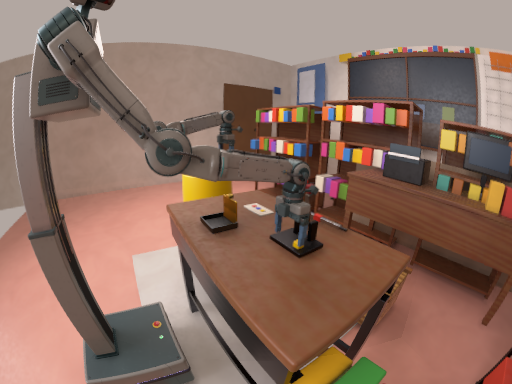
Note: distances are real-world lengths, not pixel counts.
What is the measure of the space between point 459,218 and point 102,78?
196.6 cm

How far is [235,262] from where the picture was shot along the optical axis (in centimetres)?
62.6

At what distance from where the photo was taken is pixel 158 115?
413.2 cm

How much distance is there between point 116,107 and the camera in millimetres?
332

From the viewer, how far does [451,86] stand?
232.3 centimetres

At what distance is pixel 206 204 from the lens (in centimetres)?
110.6

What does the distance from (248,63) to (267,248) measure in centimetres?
552.5

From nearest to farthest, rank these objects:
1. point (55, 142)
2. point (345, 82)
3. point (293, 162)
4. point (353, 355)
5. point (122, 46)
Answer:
point (293, 162) < point (353, 355) < point (55, 142) < point (122, 46) < point (345, 82)

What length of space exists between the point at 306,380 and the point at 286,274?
31.1 centimetres

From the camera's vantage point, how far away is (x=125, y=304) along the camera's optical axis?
1.247 m

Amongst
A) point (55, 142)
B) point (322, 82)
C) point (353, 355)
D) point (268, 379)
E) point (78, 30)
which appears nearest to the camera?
point (78, 30)

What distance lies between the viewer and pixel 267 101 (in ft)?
18.197

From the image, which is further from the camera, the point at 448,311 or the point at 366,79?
the point at 366,79

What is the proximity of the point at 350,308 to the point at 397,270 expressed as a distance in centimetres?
25.6

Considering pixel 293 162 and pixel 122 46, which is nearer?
pixel 293 162

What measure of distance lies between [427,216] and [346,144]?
1.398m

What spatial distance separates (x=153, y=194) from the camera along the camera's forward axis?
382.1 cm

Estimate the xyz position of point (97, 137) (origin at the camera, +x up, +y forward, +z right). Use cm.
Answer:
(112.2, 349.4, -326.3)

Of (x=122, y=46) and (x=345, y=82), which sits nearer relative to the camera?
(x=122, y=46)

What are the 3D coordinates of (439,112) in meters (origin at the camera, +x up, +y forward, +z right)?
(1.419, 2.664, 3.276)

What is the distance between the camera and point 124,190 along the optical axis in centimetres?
401.5

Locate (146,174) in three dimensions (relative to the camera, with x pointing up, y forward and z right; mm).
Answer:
(386, 4320, -2417)

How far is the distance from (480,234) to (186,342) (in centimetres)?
210.2
